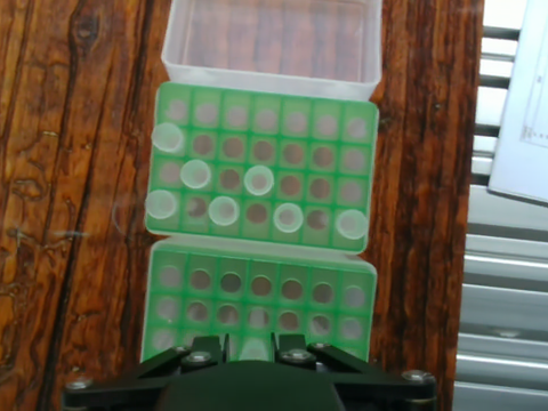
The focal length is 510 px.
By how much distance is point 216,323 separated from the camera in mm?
271

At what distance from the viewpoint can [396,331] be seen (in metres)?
0.410

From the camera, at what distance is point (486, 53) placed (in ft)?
1.354

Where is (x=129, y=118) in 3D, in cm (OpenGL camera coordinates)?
(-11.5, 7.0, -40.7)

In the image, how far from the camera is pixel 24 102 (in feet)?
1.330

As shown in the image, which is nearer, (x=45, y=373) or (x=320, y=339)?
(x=320, y=339)

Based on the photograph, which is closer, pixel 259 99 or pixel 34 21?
pixel 259 99

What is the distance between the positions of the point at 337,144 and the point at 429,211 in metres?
0.165

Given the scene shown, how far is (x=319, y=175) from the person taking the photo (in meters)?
0.275

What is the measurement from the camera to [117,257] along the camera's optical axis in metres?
0.407

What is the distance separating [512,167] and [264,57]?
0.696ft

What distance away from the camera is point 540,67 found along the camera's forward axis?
1.354ft

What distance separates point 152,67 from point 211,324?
229 millimetres

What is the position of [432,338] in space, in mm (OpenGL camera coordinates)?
(124, -104, -410)

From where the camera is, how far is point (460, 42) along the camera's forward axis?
412 mm

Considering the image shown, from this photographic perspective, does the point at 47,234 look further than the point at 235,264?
Yes

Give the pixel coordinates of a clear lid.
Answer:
(272, 42)

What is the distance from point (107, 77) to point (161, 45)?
50 mm
